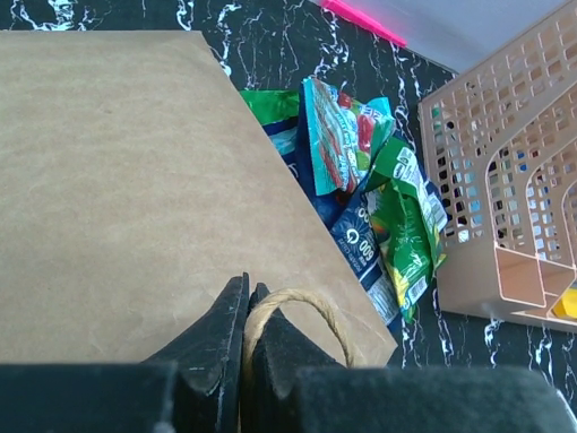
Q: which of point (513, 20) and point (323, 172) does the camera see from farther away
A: point (513, 20)
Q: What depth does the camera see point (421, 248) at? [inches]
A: roughly 18.8 inches
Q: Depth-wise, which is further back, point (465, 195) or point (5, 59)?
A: point (465, 195)
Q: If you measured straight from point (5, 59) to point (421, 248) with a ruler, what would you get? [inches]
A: roughly 15.8 inches
